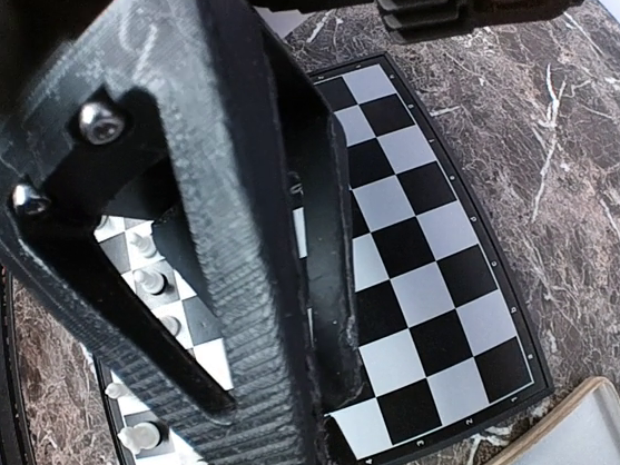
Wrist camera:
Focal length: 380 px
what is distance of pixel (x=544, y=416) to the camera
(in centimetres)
19.8 cm

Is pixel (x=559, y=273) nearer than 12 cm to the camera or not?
no

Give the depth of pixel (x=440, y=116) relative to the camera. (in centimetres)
28.0 cm

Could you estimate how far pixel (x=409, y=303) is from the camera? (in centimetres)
22.0 cm

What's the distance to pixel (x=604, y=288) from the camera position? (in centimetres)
22.4 cm

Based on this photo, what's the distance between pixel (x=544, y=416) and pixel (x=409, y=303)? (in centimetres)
12.5 cm

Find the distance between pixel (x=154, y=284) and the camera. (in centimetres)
23.1 cm

